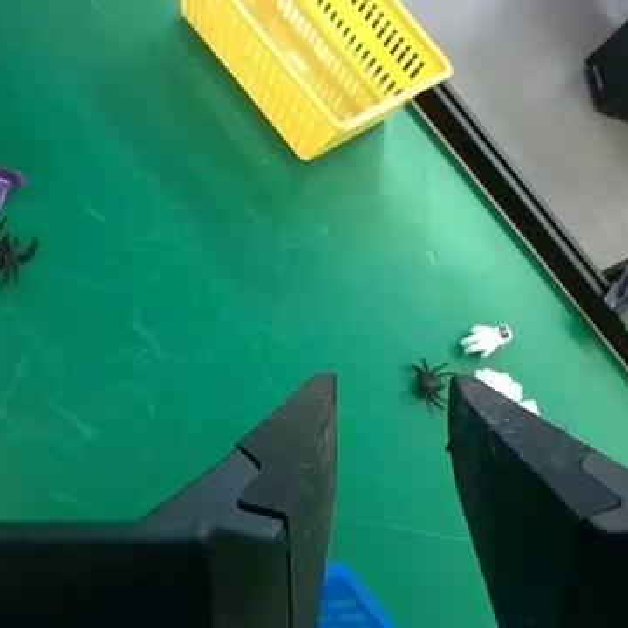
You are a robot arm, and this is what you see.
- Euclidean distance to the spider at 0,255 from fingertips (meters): 0.231
